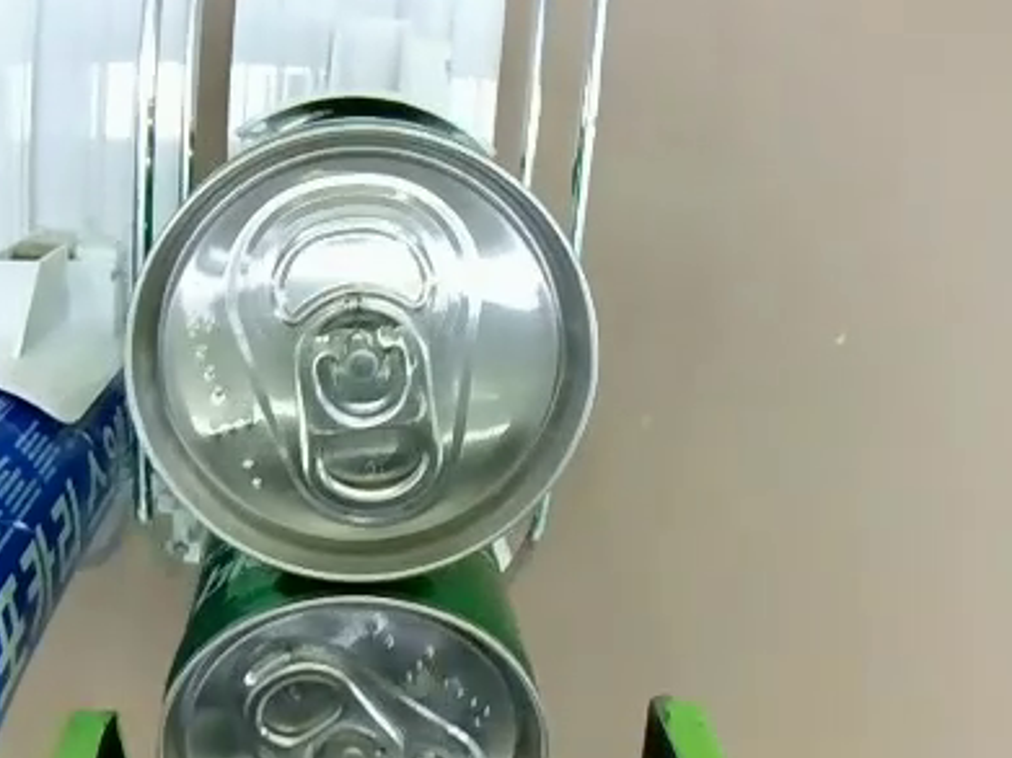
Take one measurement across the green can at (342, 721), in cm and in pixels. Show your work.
Actual size ≈ 5.0 cm
Edges: (164, 715), (545, 729)
Size in the image = sqrt((545 - 164)^2 + (729 - 715)^2) = 381 px
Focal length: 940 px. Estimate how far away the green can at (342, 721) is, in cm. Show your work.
Depth = focal length * actual size / size in the image = 940 * 5.0 / 381 = 12.3 cm
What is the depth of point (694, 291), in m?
0.25
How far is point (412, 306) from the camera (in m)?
0.10
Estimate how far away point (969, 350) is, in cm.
25.9
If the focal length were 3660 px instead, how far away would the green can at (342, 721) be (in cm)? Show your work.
Depth = focal length * actual size / size in the image = 3660 * 5.0 / 381 = 48.0 cm
